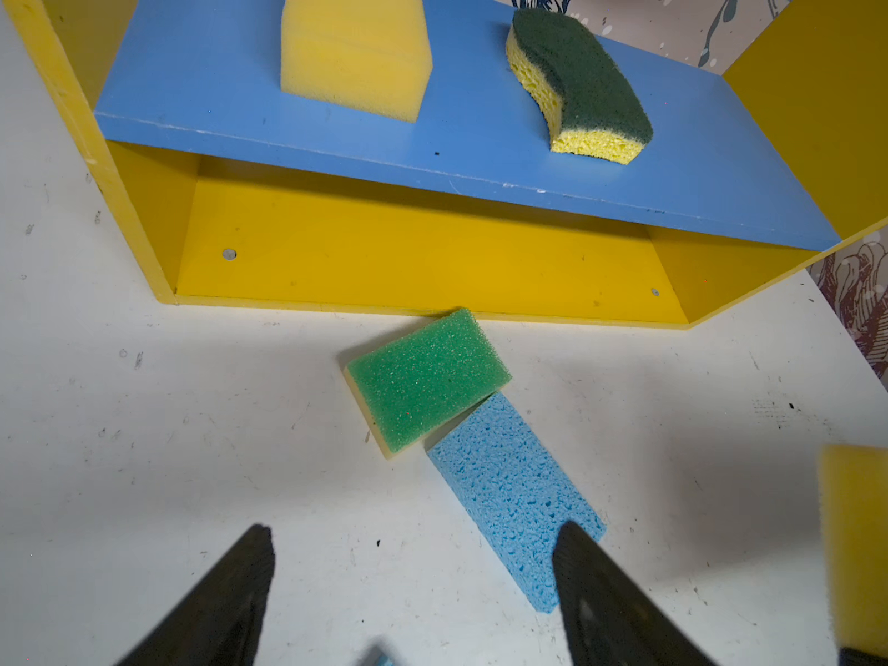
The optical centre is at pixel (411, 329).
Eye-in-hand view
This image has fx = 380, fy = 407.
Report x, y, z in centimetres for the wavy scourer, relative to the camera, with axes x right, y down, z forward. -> (10.1, -13.4, 22.5)
